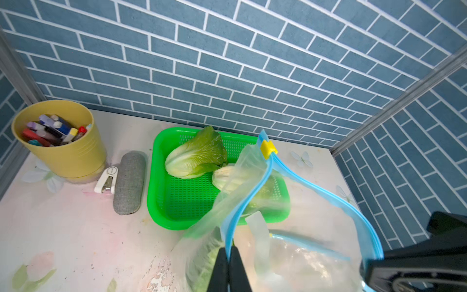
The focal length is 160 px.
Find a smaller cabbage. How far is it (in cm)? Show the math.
Location: (200, 156)
Edge pixels: (171, 175), (222, 141)
Size in the image = sqrt((222 - 171)**2 + (175 - 141)**2) = 61 px
Actual size ~ 16.6 cm
Distance from the camera = focal length * actual size / size in the image = 160 * 16.6 / 61 = 43.5 cm
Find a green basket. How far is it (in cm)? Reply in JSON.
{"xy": [180, 200], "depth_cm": 46.3}
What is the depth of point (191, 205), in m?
0.465
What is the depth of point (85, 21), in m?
0.363
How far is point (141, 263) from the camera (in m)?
0.368
